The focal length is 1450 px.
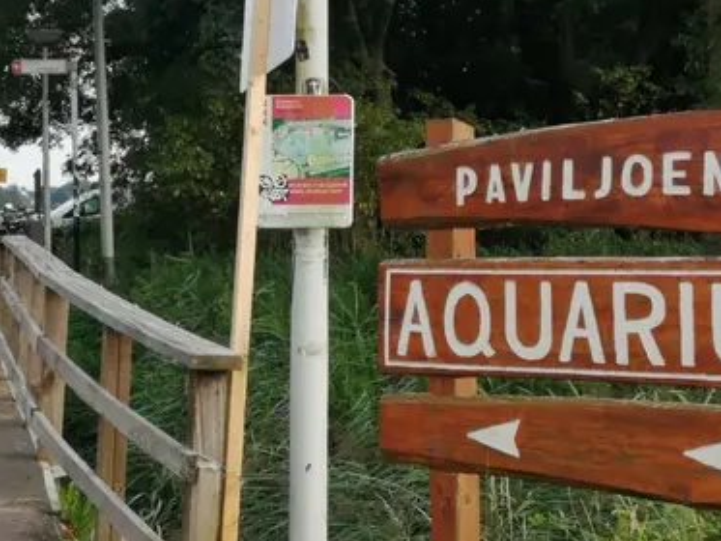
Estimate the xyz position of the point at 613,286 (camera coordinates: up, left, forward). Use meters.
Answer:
(-0.04, -0.63, 3.60)

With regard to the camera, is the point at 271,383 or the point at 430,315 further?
the point at 271,383

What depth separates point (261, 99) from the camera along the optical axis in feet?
15.5

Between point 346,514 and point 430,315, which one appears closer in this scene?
point 430,315

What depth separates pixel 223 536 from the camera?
15.2ft

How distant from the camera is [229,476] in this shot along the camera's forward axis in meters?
4.57

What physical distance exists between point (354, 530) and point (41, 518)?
4.69 feet

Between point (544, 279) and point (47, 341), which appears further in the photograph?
point (47, 341)

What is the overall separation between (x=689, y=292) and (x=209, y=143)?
13.7 meters

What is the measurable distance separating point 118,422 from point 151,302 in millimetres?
7193

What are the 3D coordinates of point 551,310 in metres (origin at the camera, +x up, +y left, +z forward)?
(-0.10, -0.49, 3.73)

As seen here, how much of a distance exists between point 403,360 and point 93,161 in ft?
81.4

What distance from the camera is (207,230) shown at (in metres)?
17.4

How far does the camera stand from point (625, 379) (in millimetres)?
3577

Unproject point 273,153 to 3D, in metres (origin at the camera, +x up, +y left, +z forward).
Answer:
(0.41, 0.30, 5.05)

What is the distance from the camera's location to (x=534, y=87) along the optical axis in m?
24.0

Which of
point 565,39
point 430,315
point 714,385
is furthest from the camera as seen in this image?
point 565,39

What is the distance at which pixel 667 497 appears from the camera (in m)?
3.51

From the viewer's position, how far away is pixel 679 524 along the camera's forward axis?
5.51m

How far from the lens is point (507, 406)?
3889 millimetres

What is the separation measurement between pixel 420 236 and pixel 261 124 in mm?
8875

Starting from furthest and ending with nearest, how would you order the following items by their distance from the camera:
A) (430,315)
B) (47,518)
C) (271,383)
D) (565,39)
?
(565,39), (271,383), (47,518), (430,315)

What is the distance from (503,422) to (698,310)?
0.68 m
